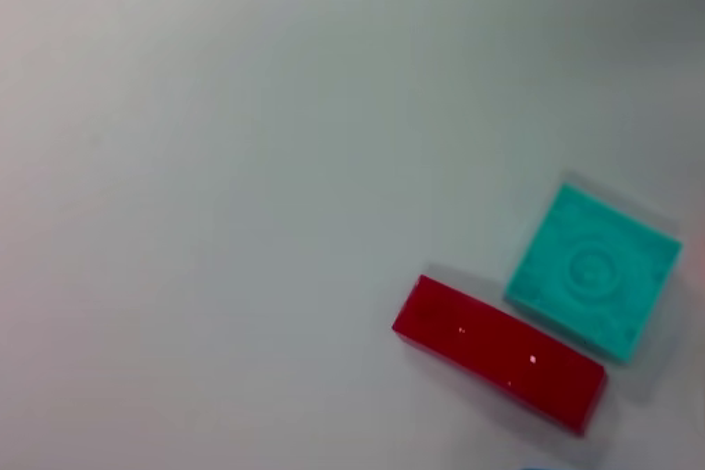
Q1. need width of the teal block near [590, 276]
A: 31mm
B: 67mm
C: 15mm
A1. A

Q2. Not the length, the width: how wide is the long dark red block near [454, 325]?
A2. 15mm

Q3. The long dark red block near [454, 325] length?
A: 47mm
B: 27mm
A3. A

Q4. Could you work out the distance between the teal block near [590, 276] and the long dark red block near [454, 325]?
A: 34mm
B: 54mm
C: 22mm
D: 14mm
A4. A

